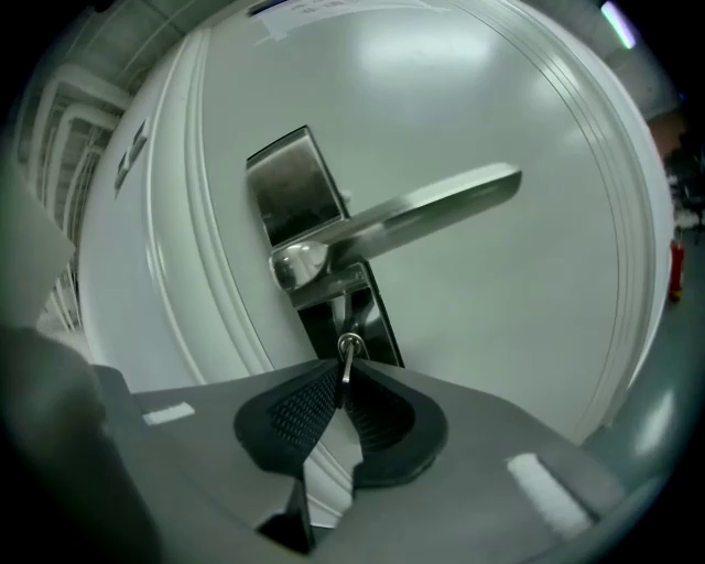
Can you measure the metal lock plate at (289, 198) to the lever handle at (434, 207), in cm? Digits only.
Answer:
10.9
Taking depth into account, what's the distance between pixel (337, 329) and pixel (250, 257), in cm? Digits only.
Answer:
10.4
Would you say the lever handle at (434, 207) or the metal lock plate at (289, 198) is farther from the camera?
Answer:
metal lock plate
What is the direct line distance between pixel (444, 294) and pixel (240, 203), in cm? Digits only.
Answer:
20.4
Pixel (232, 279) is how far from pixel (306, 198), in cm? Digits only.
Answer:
10.8
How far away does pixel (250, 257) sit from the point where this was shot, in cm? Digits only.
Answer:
14.1
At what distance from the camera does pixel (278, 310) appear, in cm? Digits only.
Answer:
14.4
